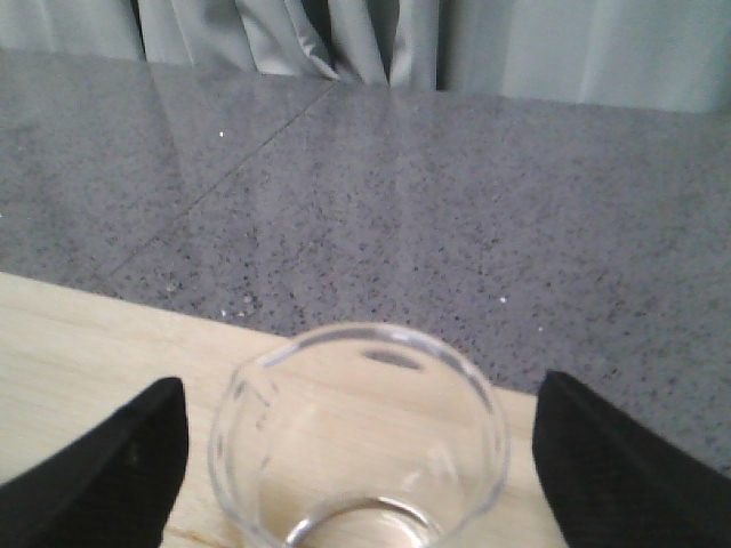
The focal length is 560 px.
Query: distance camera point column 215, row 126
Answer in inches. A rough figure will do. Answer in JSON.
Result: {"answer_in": 16}
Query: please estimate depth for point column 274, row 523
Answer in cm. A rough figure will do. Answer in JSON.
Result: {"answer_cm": 14}
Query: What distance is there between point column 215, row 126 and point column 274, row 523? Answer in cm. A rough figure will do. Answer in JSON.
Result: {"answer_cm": 33}
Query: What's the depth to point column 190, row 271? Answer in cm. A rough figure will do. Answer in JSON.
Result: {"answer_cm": 26}
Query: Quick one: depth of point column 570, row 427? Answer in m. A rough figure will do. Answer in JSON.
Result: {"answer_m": 0.10}
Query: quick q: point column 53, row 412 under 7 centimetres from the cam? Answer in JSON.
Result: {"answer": false}
